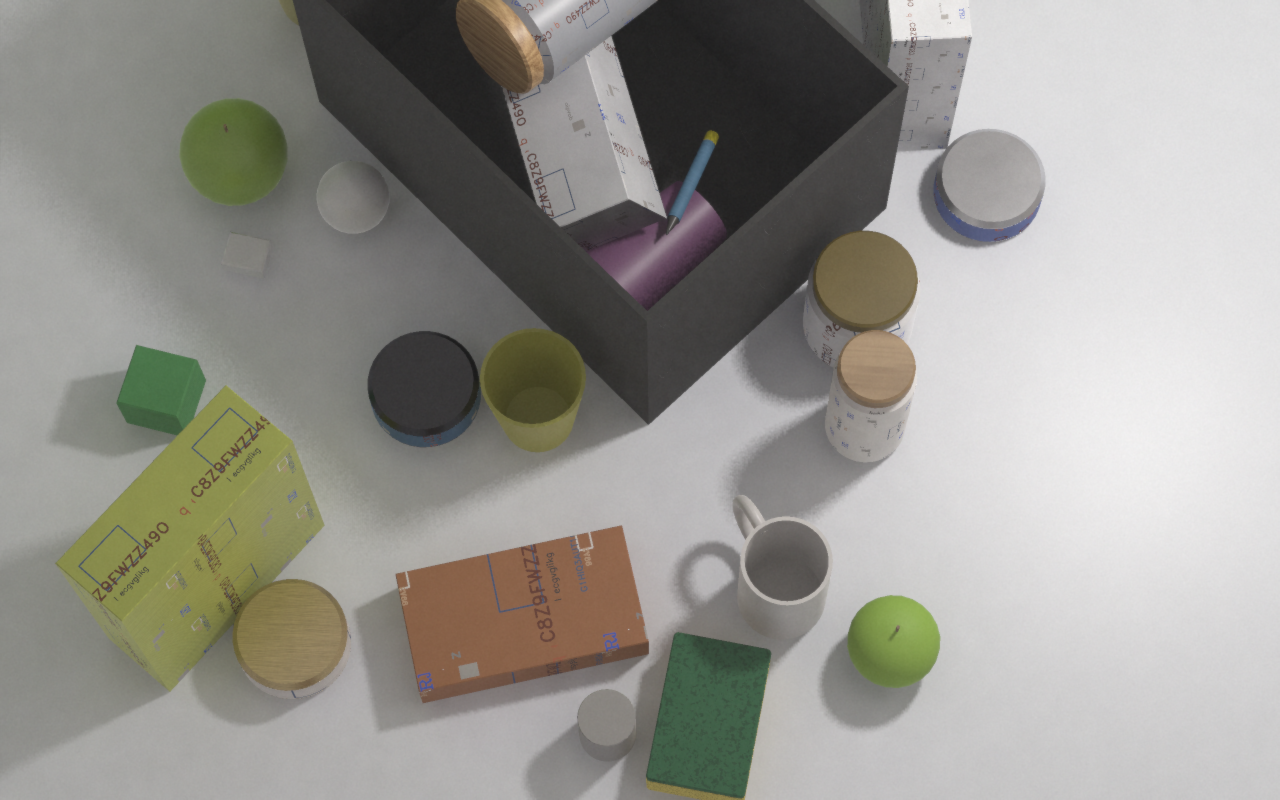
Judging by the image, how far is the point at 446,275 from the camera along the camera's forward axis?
88.02 inches

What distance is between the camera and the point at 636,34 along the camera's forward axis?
7.549ft

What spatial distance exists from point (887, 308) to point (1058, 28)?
33.4 centimetres

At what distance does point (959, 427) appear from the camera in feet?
7.186

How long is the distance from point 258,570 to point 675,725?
1.076ft

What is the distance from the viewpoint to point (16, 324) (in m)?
2.225

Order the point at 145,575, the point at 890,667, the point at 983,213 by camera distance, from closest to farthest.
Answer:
the point at 145,575 → the point at 890,667 → the point at 983,213

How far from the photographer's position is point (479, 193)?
82.49 inches

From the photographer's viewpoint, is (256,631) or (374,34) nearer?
(256,631)

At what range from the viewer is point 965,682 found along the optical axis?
2.123 m

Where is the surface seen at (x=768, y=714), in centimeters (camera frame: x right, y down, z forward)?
(9.5, 23.3, 211.6)

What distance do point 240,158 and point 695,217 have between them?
1.156 ft

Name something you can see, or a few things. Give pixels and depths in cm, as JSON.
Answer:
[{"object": "mug", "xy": [781, 572], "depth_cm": 214.9}, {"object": "sponge", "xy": [708, 718], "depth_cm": 207.7}]

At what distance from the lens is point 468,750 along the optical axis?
2109 mm

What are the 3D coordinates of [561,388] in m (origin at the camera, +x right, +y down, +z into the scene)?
(-0.060, -0.009, 2.185)

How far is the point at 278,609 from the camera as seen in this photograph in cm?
211.0

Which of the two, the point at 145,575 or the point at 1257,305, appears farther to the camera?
the point at 1257,305

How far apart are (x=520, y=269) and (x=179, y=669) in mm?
392
